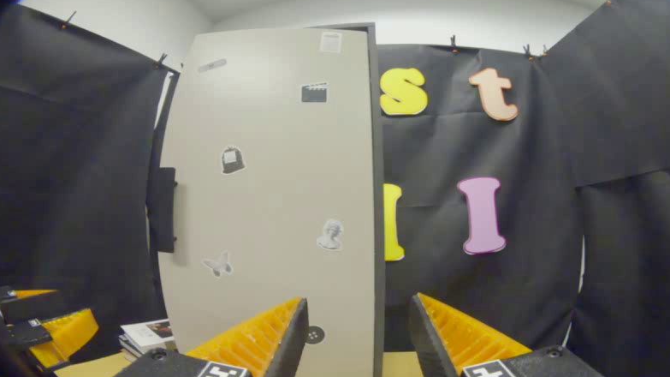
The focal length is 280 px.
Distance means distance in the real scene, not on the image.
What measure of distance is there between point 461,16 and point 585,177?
46.03 inches

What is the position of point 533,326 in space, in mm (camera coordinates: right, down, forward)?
(738, 590, 709)

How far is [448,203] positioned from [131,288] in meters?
1.339

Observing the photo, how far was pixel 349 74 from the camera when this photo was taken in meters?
0.468

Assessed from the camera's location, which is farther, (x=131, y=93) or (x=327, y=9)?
(x=327, y=9)

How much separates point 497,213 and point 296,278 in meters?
0.746

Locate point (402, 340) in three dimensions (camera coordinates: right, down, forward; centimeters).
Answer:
(23.9, 63.4, 84.5)

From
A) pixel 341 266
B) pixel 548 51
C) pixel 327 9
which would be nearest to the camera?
pixel 341 266

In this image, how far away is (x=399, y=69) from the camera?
101.4cm

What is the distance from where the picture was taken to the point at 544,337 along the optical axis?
0.681m

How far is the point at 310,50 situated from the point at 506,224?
854 millimetres

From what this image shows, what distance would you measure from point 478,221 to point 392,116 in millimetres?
532

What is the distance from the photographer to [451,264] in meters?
0.841

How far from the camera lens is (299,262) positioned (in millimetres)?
418

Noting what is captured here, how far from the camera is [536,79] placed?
854 mm

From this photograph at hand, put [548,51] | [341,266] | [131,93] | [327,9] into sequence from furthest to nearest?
[327,9]
[131,93]
[548,51]
[341,266]

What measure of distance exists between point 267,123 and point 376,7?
5.104 feet

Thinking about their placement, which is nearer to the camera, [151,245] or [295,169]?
[295,169]

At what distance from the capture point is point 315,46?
47.1 centimetres

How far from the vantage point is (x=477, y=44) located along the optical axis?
993 millimetres

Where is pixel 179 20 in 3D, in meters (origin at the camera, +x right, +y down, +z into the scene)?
(-1.316, -1.568, 1.580)

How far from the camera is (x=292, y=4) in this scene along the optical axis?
167.8cm
